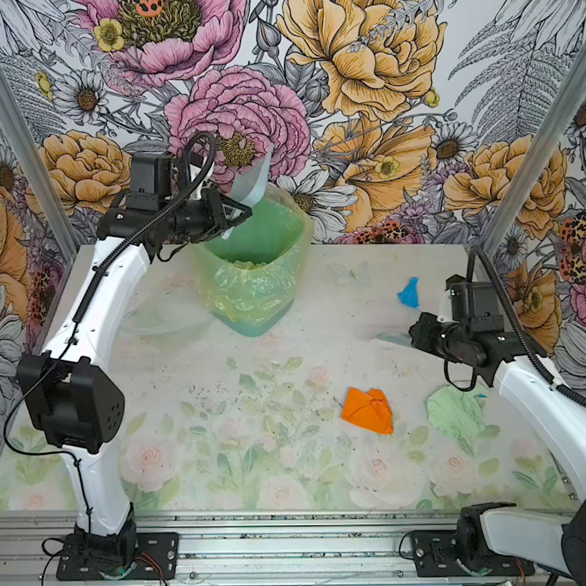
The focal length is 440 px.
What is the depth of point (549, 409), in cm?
50.1
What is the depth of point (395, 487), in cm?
83.1
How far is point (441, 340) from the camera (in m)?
0.726
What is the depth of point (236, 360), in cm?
99.9
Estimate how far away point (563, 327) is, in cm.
98.2
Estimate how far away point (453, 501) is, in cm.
81.7
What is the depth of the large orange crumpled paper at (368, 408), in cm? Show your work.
Edge pixels: (344, 402), (393, 415)
Real size ≈ 10.4 cm
Apparent size = √((393 − 344)² + (415 − 402)²) = 51 px
Depth = focal length × real size ÷ apparent size = 440 × 10.4 ÷ 51 = 89.7 cm
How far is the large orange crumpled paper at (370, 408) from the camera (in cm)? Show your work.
Edge pixels: (365, 429), (376, 388)
Real size ≈ 8.8 cm
Apparent size = √((376 − 365)² + (429 − 388)²) = 42 px
Depth = focal length × real size ÷ apparent size = 440 × 8.8 ÷ 42 = 92.2 cm
